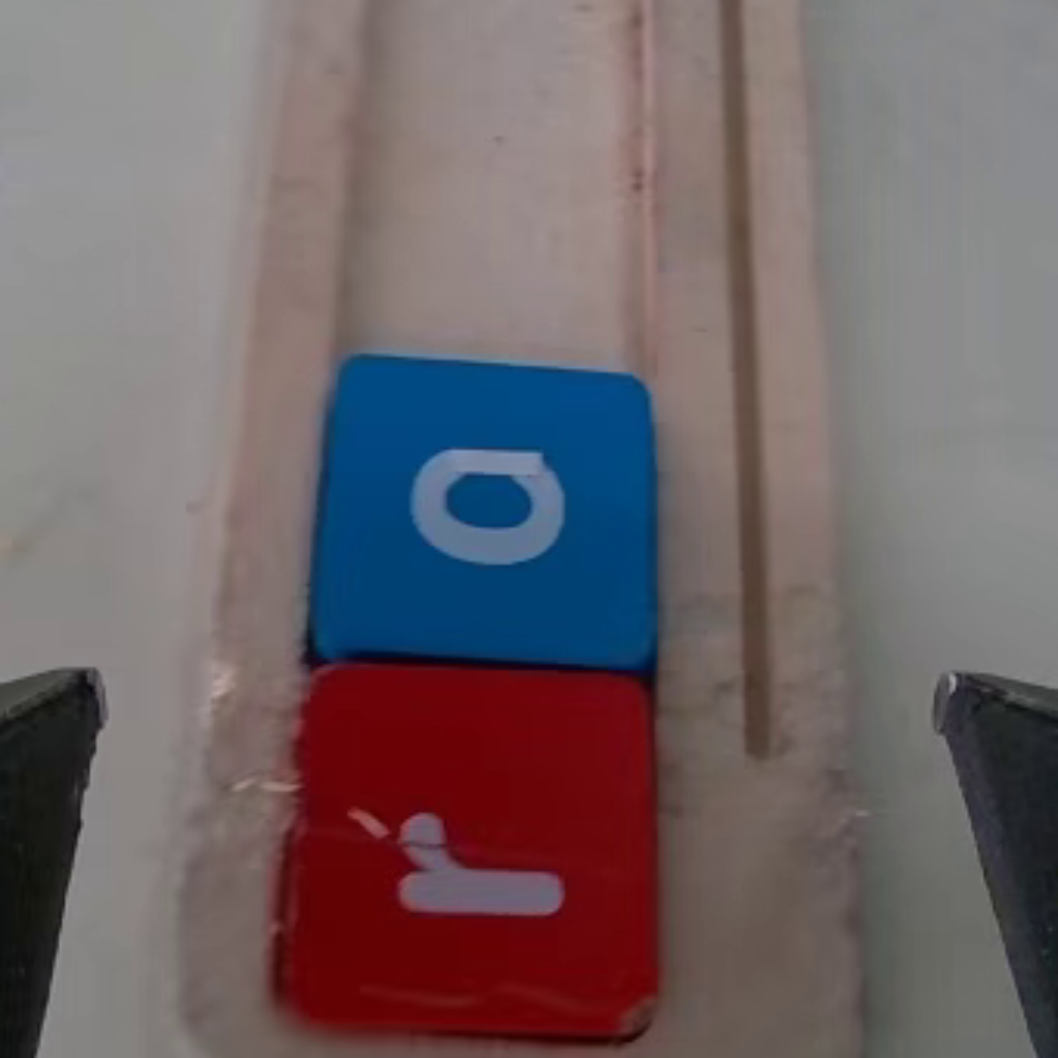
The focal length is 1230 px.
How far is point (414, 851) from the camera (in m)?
0.104
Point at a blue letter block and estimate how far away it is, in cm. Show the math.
Position in the image: (488, 488)
Edges: (320, 506), (652, 517)
Apparent size = sqrt((652 - 320)**2 + (517 - 506)**2) = 332 px
Actual size ~ 3.2 cm
Depth = focal length * actual size / apparent size = 1230 * 3.2 / 332 = 11.9 cm
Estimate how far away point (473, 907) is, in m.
0.103
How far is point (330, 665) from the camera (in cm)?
11.1
